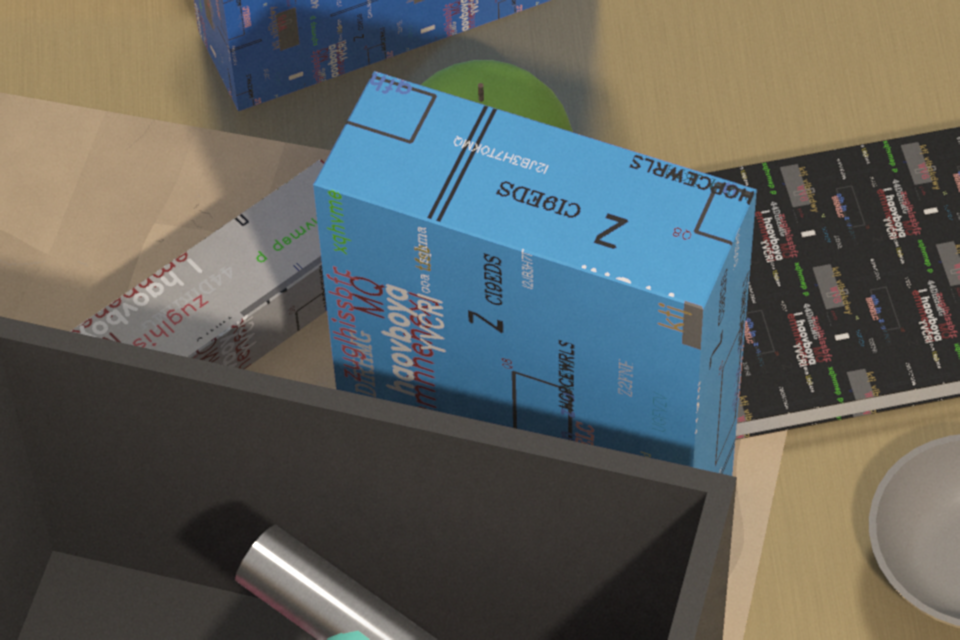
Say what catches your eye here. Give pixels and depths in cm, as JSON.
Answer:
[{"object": "box", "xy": [533, 277], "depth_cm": 120.3}]

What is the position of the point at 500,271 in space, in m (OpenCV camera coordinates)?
(0.008, -0.018, 1.209)

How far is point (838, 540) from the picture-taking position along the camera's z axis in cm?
136.4

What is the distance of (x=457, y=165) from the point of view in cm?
121.4

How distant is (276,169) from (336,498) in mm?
264

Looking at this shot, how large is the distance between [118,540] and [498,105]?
25.5 cm

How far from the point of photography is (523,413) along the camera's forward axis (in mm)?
1287

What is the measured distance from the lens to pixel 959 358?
4.577 feet

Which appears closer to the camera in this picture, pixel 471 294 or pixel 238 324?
pixel 471 294

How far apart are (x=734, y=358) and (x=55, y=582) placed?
309 millimetres

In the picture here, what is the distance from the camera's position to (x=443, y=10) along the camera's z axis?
1504 millimetres

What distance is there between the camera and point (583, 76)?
150.7 centimetres

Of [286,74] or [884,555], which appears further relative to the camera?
[286,74]

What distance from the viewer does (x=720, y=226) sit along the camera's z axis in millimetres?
1195

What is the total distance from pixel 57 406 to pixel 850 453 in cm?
35.5

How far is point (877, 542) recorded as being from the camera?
1329 millimetres

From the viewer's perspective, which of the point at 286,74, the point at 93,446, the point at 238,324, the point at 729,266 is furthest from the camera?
the point at 286,74

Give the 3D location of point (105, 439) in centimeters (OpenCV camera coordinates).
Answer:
(-15.0, 4.8, 127.0)
